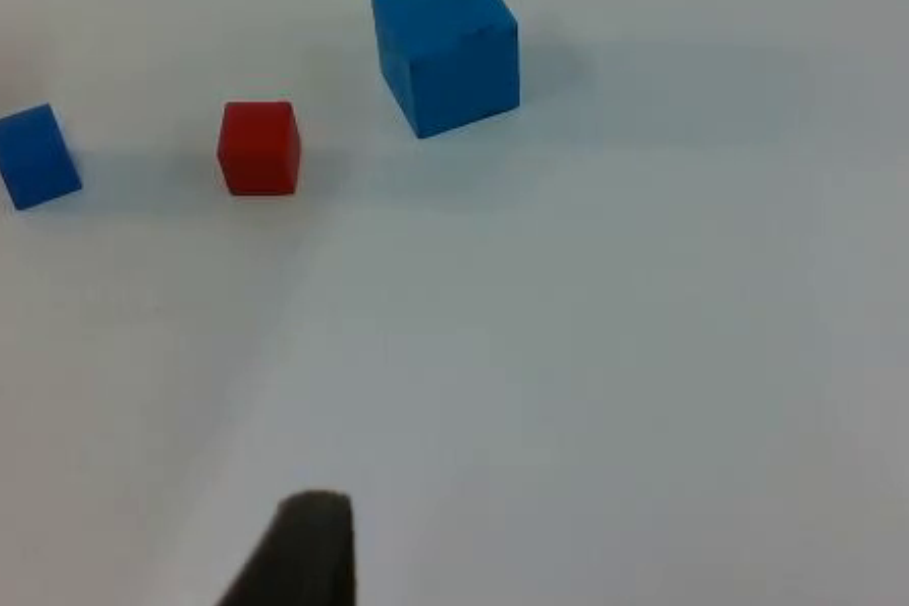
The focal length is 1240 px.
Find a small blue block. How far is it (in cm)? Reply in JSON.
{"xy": [33, 158], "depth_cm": 52.2}
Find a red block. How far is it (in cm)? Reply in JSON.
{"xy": [261, 147], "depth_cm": 51.2}
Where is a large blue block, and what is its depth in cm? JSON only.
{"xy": [447, 45], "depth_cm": 51.1}
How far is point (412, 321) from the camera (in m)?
0.481
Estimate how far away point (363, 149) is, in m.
0.544
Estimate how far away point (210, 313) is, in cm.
49.2
